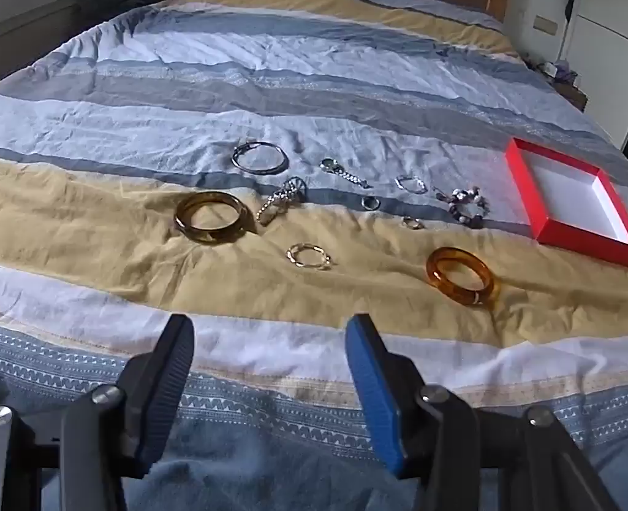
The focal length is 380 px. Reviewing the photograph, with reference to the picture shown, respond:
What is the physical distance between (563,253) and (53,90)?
3.044 ft

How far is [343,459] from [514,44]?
7.684 ft

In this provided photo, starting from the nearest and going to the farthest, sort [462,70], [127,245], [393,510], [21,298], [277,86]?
[393,510], [21,298], [127,245], [277,86], [462,70]

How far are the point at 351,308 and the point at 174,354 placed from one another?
0.780 ft

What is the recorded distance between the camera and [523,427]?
0.071 meters

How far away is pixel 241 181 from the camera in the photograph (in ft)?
1.397

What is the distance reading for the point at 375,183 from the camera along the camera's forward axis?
1.511ft

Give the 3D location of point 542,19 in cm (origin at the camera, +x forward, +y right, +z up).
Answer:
(158.6, 140.8, 132.2)

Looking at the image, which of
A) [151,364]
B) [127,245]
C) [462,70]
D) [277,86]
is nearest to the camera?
[151,364]

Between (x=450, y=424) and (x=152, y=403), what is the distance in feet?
0.212

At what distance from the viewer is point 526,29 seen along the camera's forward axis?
1.649 metres

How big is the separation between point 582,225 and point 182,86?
0.736 m

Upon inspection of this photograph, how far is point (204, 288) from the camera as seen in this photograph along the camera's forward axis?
0.318 m

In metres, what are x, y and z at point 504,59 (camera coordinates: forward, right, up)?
(1.232, 0.800, 0.762)

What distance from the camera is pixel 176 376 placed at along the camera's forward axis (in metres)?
0.094

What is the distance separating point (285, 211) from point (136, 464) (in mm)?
358

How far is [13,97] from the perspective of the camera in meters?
0.529

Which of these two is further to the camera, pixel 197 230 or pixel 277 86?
pixel 277 86

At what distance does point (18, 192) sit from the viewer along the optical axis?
356 millimetres

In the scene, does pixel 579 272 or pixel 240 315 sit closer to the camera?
pixel 240 315

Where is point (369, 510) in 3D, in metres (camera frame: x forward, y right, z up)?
(0.198, 0.040, -0.162)

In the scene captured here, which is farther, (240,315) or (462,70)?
(462,70)

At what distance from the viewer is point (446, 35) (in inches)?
51.51
